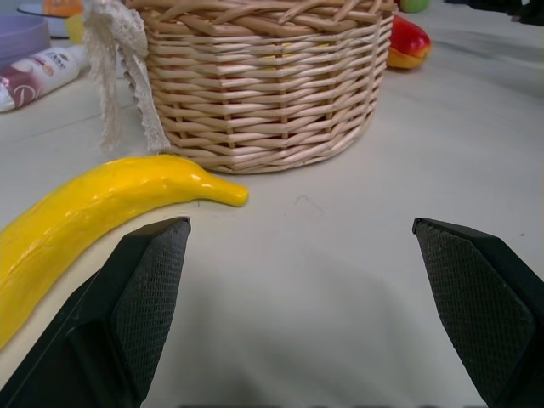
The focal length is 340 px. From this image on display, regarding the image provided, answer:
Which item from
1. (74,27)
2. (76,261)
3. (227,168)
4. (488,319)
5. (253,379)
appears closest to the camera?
(488,319)

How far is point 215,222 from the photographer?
188 millimetres

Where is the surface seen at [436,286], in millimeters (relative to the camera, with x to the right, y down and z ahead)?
(45, 22, 92)

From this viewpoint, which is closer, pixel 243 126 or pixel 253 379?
pixel 253 379

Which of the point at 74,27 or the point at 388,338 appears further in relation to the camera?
the point at 74,27

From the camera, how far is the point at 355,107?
0.23 metres

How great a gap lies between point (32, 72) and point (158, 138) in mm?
221

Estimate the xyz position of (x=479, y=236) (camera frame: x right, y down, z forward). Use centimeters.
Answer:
(4.9, 0.7, 7.7)

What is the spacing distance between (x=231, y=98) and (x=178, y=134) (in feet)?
0.17

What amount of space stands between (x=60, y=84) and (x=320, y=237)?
344mm

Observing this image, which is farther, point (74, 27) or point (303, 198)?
point (74, 27)

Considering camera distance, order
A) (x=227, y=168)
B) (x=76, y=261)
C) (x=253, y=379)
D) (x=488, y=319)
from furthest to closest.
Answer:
(x=227, y=168)
(x=76, y=261)
(x=253, y=379)
(x=488, y=319)

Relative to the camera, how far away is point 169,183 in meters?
0.19

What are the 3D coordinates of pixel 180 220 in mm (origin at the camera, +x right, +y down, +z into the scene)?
(-26, 4, 97)

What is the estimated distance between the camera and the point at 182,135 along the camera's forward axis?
0.691ft

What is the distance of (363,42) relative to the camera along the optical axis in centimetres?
19.5

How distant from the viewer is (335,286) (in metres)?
0.15

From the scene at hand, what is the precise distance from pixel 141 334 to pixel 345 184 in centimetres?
16.8

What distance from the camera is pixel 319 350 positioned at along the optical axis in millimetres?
128

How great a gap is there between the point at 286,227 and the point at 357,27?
0.12 metres

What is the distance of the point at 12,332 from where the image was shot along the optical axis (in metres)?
0.14

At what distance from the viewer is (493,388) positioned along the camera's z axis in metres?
0.07
